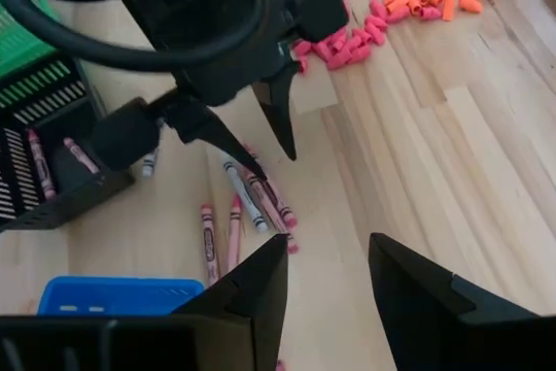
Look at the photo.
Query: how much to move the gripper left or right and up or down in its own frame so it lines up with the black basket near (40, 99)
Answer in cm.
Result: left 27 cm / up 2 cm
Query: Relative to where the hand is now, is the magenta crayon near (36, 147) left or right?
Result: left
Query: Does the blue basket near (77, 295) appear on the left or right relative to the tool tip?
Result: left
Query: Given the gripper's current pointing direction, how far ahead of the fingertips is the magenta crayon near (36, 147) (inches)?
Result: 9 in
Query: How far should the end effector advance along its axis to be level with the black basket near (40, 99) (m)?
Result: 0.25 m
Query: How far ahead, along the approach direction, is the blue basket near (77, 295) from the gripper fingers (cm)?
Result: 10 cm
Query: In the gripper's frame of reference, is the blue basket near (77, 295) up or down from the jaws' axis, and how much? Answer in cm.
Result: down 10 cm
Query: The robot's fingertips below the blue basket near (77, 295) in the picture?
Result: no
